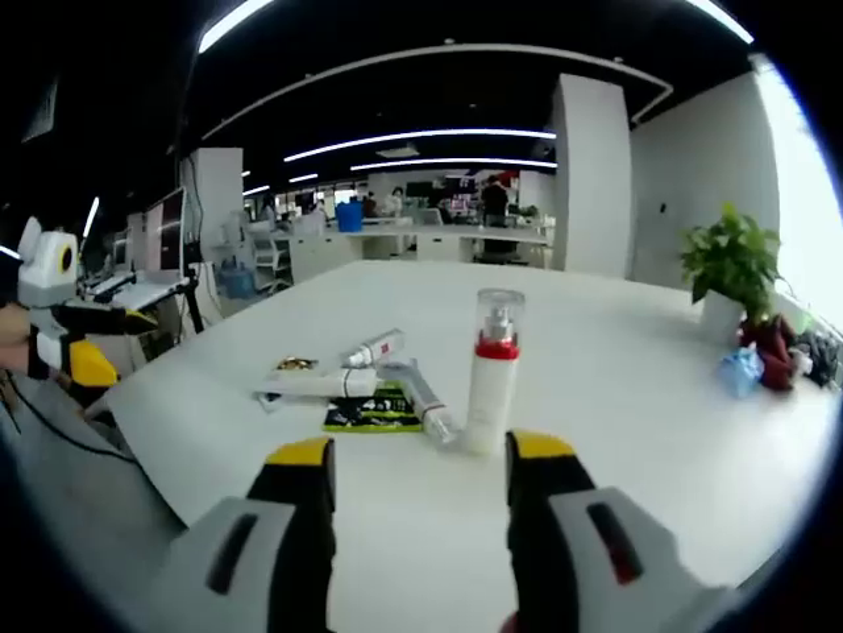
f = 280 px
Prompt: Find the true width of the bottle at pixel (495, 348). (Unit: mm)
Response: approximately 38 mm

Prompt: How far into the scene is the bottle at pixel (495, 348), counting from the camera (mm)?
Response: approximately 213 mm

